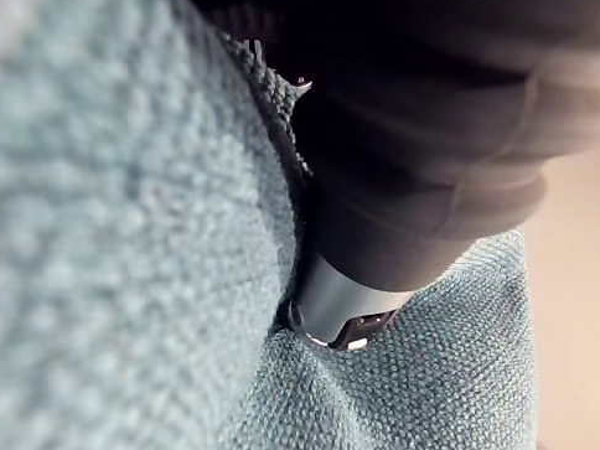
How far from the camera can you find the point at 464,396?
3.85 inches

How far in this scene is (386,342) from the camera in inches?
3.92

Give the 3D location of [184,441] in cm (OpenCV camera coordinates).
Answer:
(-2.3, 4.2, 7.4)

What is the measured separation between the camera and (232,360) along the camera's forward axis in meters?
0.085

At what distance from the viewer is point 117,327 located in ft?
0.200

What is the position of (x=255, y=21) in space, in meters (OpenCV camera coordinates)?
(-0.009, -0.042, 0.076)

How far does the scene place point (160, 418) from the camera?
6.8 cm

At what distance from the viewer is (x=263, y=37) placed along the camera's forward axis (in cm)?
7.9

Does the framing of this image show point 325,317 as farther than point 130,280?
Yes

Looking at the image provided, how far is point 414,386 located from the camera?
0.321ft

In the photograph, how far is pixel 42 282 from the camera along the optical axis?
0.053m

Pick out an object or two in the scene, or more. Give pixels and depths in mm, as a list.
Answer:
- fabric (409, 401): 97 mm

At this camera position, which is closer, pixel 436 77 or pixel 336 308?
pixel 436 77

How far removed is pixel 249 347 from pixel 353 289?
0.093 feet

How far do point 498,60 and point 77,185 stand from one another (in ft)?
0.213

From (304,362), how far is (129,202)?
0.059m

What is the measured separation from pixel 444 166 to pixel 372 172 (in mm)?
12
